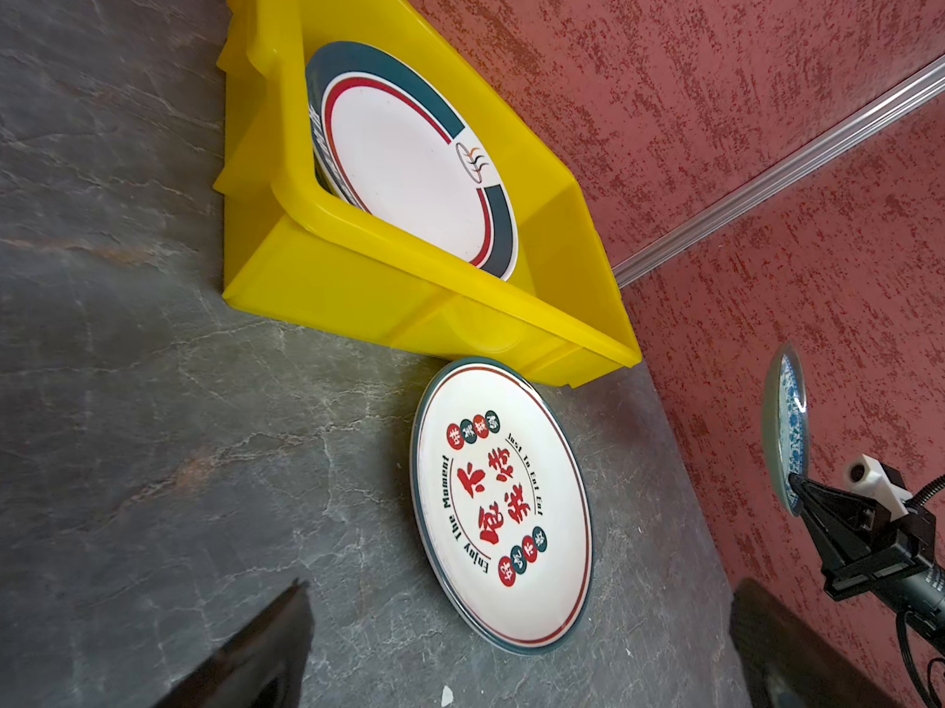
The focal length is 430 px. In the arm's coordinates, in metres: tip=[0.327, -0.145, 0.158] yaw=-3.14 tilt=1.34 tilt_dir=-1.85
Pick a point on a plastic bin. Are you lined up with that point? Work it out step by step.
Plastic bin: at (321, 268)
Spot straight below the gripper: (222, 688)
Gap right in the image ≈ -0.047 m (measured parallel to the ground, though from here the point appears right of the landing spot)
Gap up in the image ≈ 0.146 m
Image right, in the arm's axes = (cos(yaw), sin(yaw)) = (cos(-3.14), sin(-3.14)) = (-1.000, -0.002)
Image up, in the arm's axes = (-sin(yaw), cos(yaw)) = (0.002, -1.000)
Move = gap right × image right + gap up × image up = -0.047 × (-1.000, -0.002) + 0.146 × (0.002, -1.000) = (0.047, -0.146) m
Goal = tip + move = (0.327, -0.145) + (0.047, -0.146) = (0.374, -0.291) m
Distance to move = √(0.047² + (-0.146)²) = 0.153 m
Lined up (within 0.02 m)? 0.153 ≥ 0.02, so no
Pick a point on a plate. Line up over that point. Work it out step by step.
Plate: at (499, 493)
Spot straight below the gripper: (222, 688)
Gap right in the image ≈ 0.143 m
Gap up in the image ≈ 0.128 m
Image right, in the arm's axes = (cos(yaw), sin(yaw)) = (cos(-3.14), sin(-3.14)) = (-1.000, -0.002)
Image up, in the arm's axes = (-sin(yaw), cos(yaw)) = (0.002, -1.000)
Move = gap right × image right + gap up × image up = 0.143 × (-1.000, -0.002) + 0.128 × (0.002, -1.000) = (-0.143, -0.128) m
Goal = tip + move = (0.327, -0.145) + (-0.143, -0.128) = (0.184, -0.273) m
Distance to move = √((-0.143)² + (-0.128)²) = 0.192 m
Lined up before the move (within 0.02 m)? 0.192 ≥ 0.02, so no
